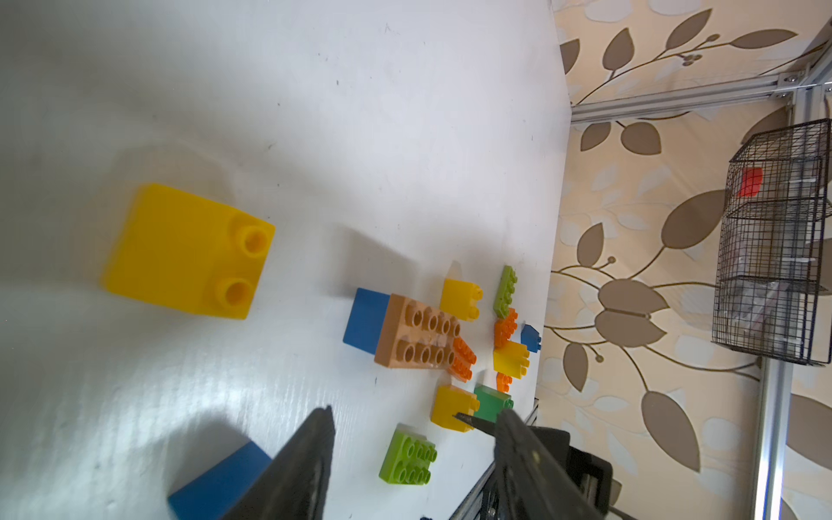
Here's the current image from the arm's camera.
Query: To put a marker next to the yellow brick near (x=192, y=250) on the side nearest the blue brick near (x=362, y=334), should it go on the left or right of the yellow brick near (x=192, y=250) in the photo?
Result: right
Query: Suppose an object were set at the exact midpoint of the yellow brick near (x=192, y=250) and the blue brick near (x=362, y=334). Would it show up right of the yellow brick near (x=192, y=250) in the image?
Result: yes
